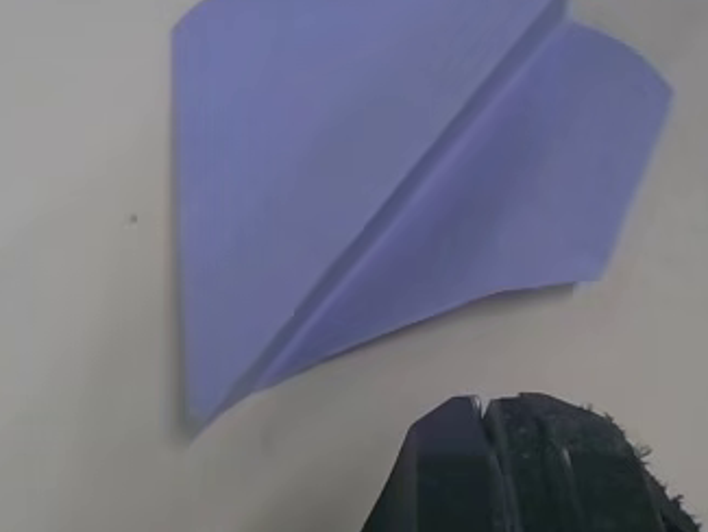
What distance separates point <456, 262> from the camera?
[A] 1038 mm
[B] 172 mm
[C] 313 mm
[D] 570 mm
[B]
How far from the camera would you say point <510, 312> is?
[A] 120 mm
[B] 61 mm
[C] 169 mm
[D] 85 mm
[C]
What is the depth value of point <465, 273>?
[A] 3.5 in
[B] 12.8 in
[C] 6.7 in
[C]
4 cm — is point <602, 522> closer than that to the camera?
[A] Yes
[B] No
[B]
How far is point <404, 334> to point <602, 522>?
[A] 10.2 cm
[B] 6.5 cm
[A]
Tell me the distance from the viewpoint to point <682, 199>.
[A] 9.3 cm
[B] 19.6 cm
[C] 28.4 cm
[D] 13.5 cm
[B]
